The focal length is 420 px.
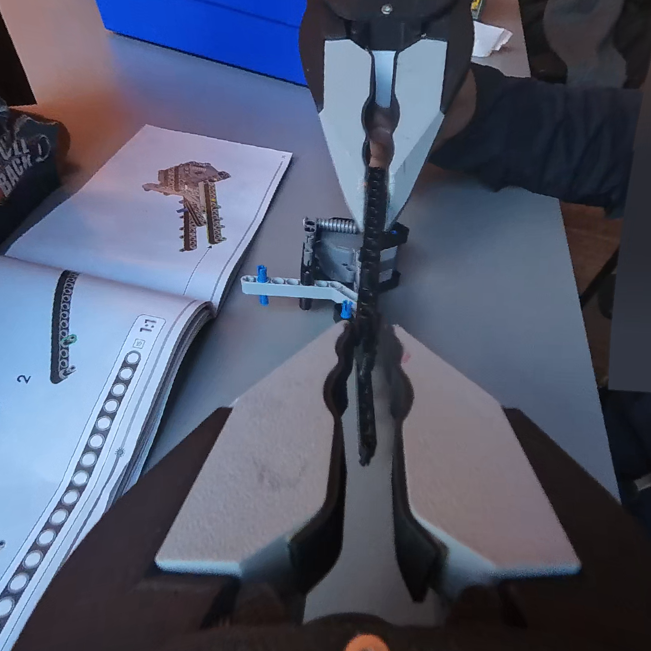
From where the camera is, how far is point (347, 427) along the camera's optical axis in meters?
0.219

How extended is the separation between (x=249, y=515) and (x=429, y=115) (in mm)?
213

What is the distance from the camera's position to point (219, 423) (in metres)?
0.092

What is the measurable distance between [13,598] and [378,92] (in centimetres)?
29.5

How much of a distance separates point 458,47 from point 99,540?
260 mm

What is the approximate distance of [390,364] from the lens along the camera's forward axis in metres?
0.121

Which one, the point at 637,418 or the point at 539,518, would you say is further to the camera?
the point at 637,418

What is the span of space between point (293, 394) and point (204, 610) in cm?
4.9

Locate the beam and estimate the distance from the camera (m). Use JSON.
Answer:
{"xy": [372, 244], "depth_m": 0.181}

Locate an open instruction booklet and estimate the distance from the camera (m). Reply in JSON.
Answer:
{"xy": [30, 409], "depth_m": 0.202}

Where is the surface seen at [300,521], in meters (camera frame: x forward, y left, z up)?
(0.068, 0.004, -0.033)

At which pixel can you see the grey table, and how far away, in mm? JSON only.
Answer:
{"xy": [478, 299], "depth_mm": 294}

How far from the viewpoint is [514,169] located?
1.231 ft

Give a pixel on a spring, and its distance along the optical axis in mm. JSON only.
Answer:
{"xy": [337, 226], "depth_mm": 270}

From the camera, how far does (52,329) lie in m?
0.220

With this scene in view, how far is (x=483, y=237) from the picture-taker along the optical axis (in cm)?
34.5

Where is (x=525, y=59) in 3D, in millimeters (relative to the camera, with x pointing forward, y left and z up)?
(657, -309, 401)

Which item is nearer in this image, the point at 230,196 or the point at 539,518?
the point at 539,518

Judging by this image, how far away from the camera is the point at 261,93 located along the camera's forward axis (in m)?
0.473

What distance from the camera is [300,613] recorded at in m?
0.157

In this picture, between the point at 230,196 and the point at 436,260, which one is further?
the point at 230,196
